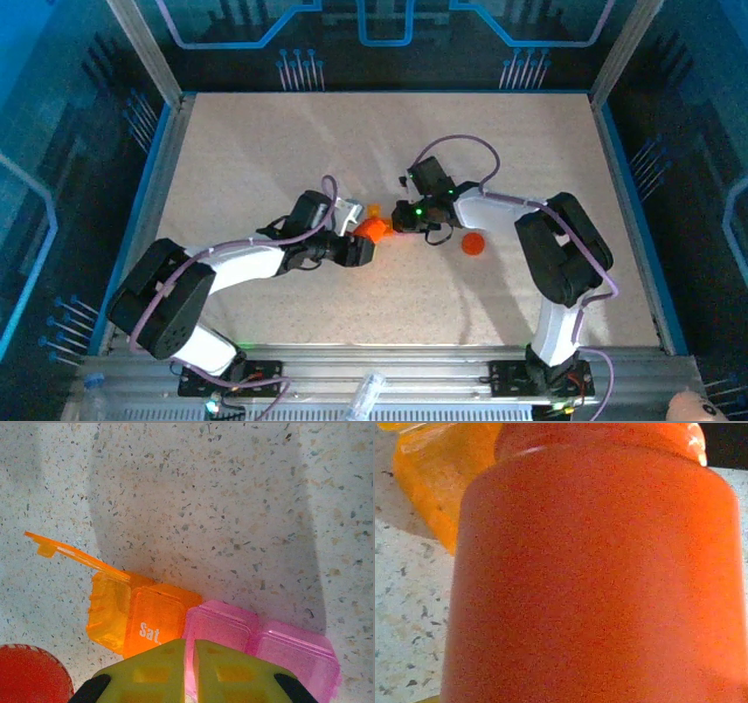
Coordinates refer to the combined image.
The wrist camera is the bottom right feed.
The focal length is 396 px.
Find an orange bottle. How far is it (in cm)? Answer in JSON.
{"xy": [598, 607], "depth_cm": 5.0}
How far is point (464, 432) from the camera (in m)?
0.12
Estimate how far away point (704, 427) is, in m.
0.10
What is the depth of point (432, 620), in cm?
12.5
